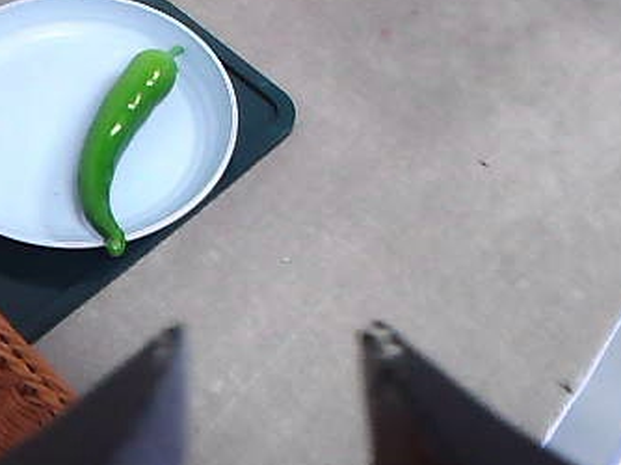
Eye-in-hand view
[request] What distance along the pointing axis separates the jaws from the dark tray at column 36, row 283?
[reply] 32.1 cm
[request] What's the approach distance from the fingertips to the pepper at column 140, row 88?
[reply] 41.8 cm
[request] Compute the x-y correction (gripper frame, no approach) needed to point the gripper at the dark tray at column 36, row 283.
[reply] left: 13.8 cm, then down: 15.4 cm
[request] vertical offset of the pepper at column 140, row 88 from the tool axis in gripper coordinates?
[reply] down: 6.3 cm
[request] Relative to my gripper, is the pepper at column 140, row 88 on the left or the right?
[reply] left
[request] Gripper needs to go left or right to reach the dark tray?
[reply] left
